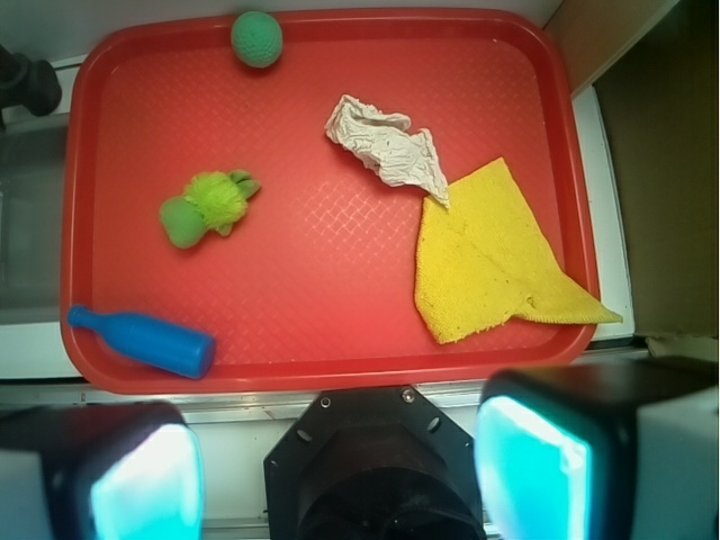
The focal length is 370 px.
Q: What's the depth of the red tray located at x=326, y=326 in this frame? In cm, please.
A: About 32cm from the camera.
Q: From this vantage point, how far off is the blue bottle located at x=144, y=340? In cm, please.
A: 29cm, roughly.
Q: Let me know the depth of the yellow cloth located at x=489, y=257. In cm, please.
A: It's roughly 32cm from the lens.
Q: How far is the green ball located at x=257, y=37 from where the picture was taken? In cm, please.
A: Roughly 31cm from the viewpoint.
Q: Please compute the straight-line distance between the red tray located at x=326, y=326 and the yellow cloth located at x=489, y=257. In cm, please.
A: They're about 15cm apart.
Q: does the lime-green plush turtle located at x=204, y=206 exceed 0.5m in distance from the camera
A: no
